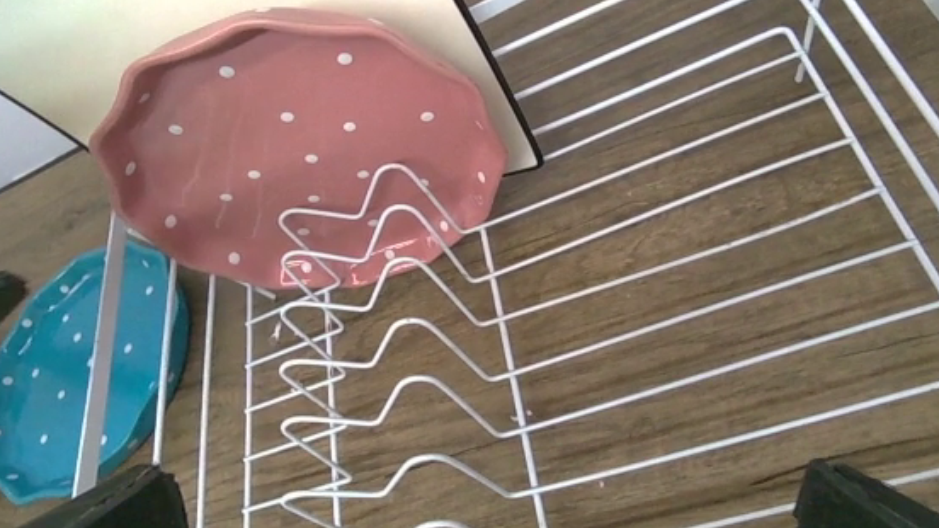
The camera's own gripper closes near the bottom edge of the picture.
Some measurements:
The gap between the jaw tips and the pink dotted plate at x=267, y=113 is about 25.9 centimeters.
